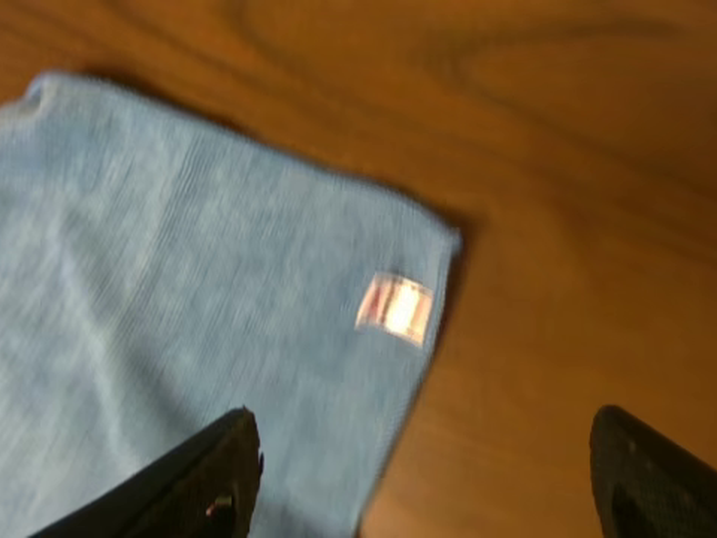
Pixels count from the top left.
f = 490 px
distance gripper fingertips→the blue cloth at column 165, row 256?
19.3 cm
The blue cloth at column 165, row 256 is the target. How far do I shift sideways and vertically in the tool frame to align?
12.5 cm left, 2.2 cm down
